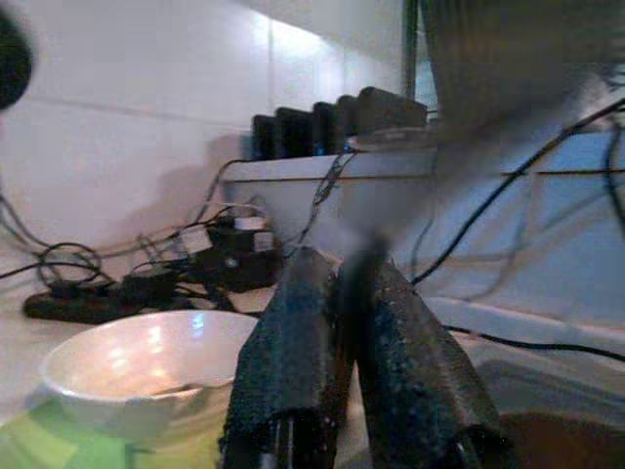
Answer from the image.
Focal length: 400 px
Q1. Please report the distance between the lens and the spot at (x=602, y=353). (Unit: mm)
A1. 388 mm

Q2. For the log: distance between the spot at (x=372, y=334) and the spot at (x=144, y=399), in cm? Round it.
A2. 19 cm

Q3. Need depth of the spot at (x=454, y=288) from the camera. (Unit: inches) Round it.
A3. 20 in

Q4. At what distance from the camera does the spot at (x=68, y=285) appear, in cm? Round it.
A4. 57 cm

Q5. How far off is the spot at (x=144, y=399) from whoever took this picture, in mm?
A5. 210 mm

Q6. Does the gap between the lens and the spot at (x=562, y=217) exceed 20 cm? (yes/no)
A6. yes

